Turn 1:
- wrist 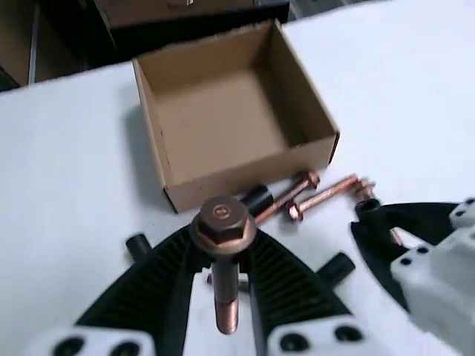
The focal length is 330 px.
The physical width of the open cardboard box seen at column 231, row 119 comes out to 15.9 cm.
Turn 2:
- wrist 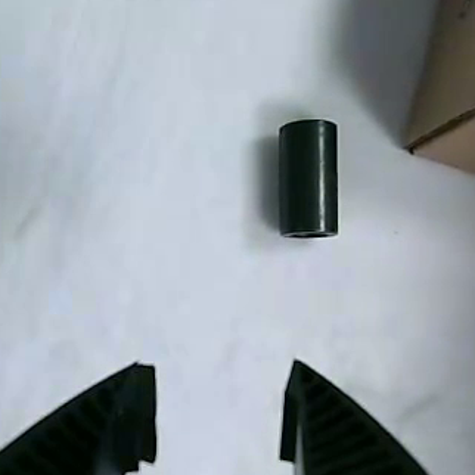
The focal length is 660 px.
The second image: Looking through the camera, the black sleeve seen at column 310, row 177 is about 21.1 cm away.
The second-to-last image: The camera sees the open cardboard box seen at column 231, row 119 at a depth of 37.5 cm.
